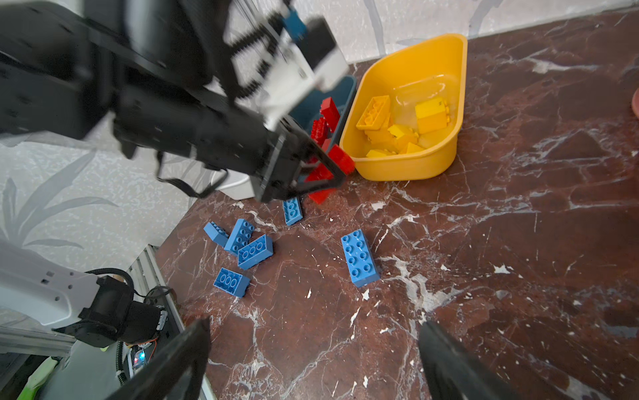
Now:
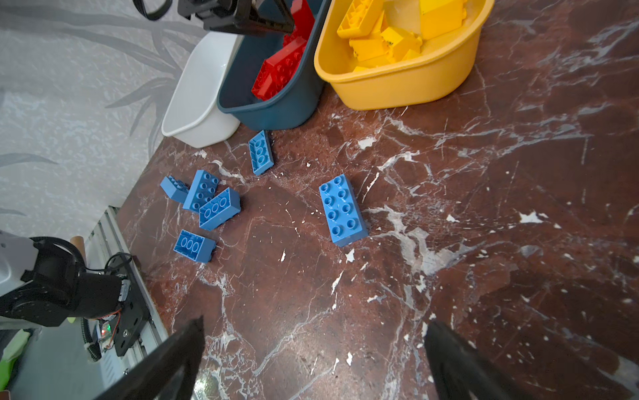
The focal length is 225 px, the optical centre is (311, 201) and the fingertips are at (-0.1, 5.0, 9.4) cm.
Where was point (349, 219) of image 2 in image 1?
[365, 264]
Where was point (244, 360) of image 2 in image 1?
[273, 385]
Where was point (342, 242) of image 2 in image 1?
[360, 283]
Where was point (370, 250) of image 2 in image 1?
[381, 290]
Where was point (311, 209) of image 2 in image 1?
[333, 255]
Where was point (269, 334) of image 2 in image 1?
[296, 361]
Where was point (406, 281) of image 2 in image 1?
[410, 316]
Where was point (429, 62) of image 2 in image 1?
[423, 156]
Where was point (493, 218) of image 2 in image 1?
[475, 269]
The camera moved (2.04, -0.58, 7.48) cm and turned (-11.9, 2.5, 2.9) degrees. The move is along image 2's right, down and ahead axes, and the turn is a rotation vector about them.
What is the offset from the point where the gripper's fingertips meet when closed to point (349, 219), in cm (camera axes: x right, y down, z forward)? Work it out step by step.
Match in image 1: (365, 264)
Lens distortion: small
Without the rotation = (365, 264) rotated by (11.9, -2.5, -2.9) degrees = (355, 213)
Shift in x = 355 − 349 = 6 px, too small to triangulate
Estimated depth ≈ 21.3 cm
Right of the camera = (x − centre x) × depth / focal length = (349 − 311) × 21.3 / 225 = 3.6 cm
Down from the camera = (y − centre y) × depth / focal length = (219 − 201) × 21.3 / 225 = 1.7 cm
From the fingertips = (right, down, depth) − fingertips = (3.6, 1.7, 21.3) − (-0.1, 5.0, 9.4) = (3.7, -3.3, 11.9) cm
Would the fingertips close on that exact spot? no
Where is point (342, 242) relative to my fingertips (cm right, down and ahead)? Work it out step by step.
Match in image 1: (360, 283)
Lens distortion: small, but non-square pixels can throw off triangulation
Estimated depth ≈ 22.5 cm
Right of the camera ≈ 3.2 cm
Down from the camera ≈ 3.9 cm
From the fingertips = (right, down, depth) − fingertips = (3.2, 3.9, 22.5) − (-0.1, 5.0, 9.4) = (3.3, -1.1, 13.1) cm
Would the fingertips close on that exact spot? no
